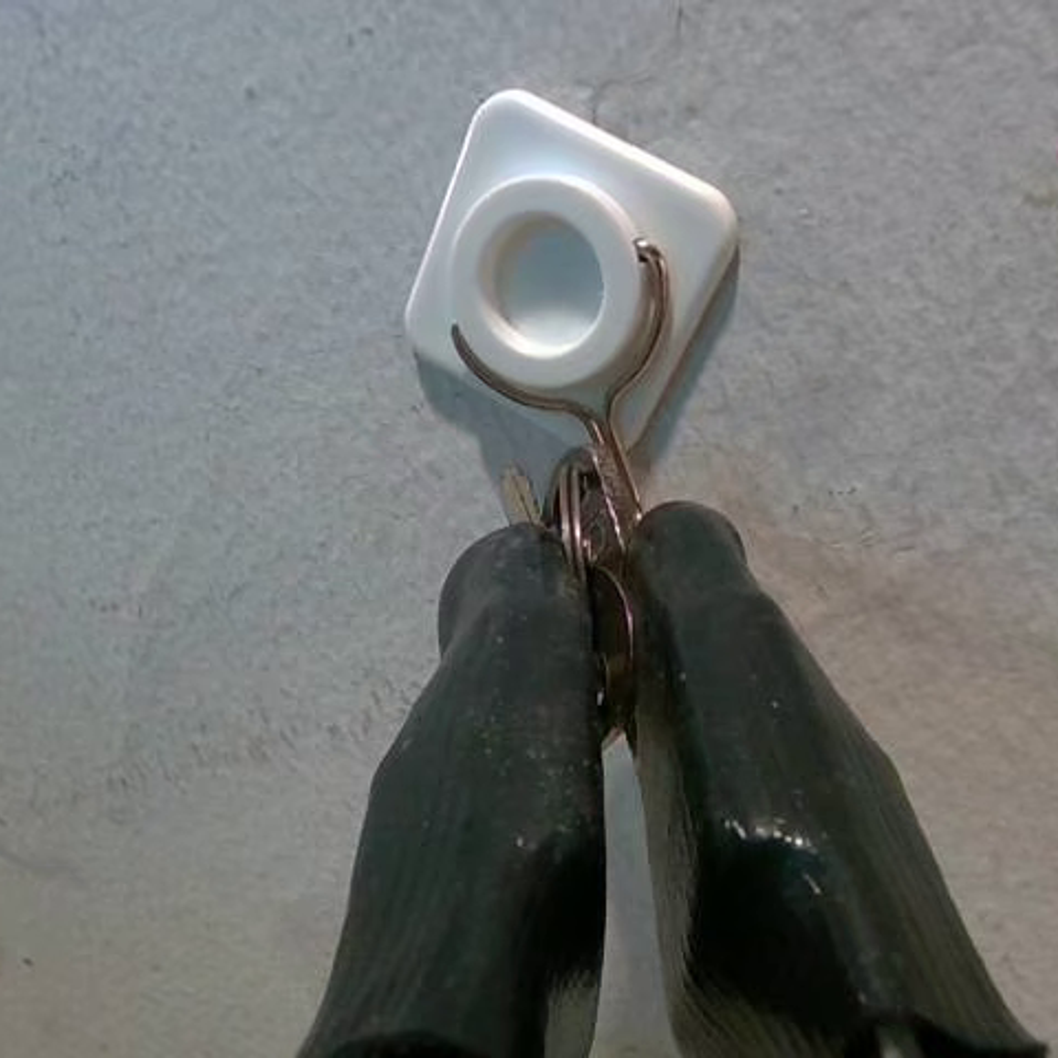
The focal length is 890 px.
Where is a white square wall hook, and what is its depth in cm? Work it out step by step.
Position in the image: (530, 270)
Edge pixels: (441, 211), (690, 338)
Apparent size = √((690 − 441)² + (338 − 211)²) = 280 px
Physical size ≈ 4.0 cm
Distance = focal length × physical size / apparent size = 890 × 4.0 / 280 = 12.7 cm
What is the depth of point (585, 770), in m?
0.063
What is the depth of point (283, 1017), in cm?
21.2
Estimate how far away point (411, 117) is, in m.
0.129
